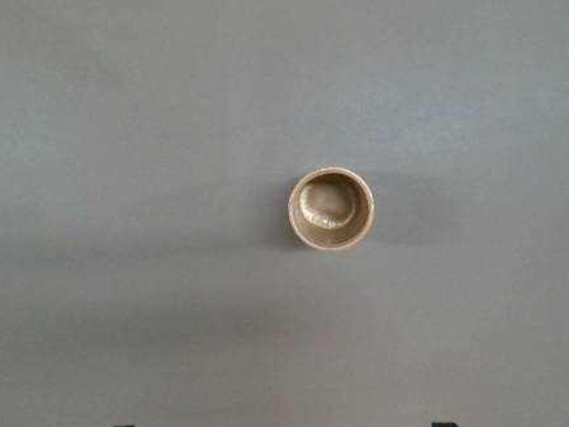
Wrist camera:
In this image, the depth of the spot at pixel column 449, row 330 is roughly 60.8 cm.
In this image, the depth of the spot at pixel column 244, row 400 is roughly 63.6 cm.
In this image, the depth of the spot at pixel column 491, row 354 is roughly 60.7 cm.
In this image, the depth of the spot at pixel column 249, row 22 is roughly 59.6 cm.
